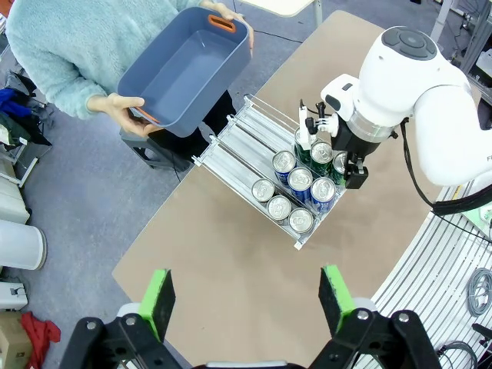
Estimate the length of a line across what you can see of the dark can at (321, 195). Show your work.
Real size ≈ 4.7 cm
Edge pixels: (311, 195), (334, 195)
Apparent size = 334 − 311 = 23 px
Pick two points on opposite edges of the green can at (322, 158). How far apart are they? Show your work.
Real size ≈ 4.6 cm
Edge pixels: (310, 158), (332, 158)
Apparent size = 332 − 310 = 22 px
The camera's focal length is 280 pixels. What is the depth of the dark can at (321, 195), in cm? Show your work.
Distance from the camera = focal length × real size / apparent size = 280 × 4.7 / 23 = 57.2 cm
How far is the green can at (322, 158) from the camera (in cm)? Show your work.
Distance from the camera = focal length × real size / apparent size = 280 × 4.6 / 22 = 58.5 cm
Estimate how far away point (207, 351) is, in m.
0.641
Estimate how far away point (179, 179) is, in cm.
178.7
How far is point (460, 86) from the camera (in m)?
0.232
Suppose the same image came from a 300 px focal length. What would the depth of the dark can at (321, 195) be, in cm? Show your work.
Distance from the camera = focal length × real size / apparent size = 300 × 4.7 / 23 = 61.3 cm
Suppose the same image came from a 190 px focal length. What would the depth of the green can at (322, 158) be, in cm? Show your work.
Distance from the camera = focal length × real size / apparent size = 190 × 4.6 / 22 = 39.7 cm
